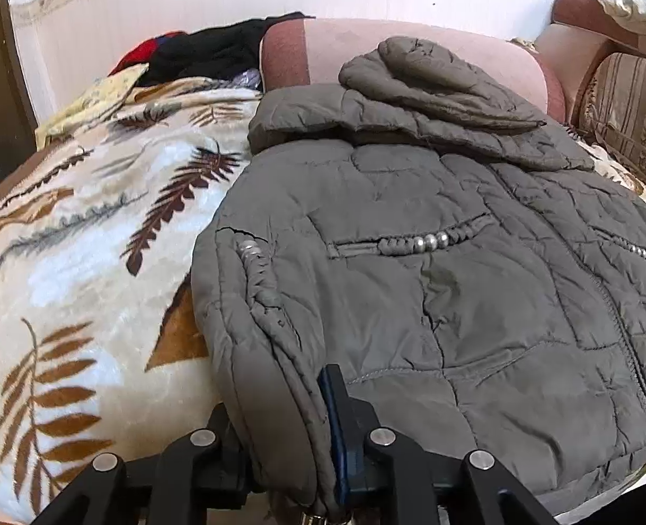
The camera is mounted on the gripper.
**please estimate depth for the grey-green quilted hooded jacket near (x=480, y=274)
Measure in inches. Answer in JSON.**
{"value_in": 7.0}

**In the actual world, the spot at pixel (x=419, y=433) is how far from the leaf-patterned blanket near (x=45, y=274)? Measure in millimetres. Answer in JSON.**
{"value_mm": 310}

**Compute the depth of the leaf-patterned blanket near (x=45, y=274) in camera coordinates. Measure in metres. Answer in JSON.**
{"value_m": 0.213}

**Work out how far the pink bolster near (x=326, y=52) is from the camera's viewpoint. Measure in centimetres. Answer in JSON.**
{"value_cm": 60.2}

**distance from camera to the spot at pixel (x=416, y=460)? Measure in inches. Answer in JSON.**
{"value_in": 2.5}

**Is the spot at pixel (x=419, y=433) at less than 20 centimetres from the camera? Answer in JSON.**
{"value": true}

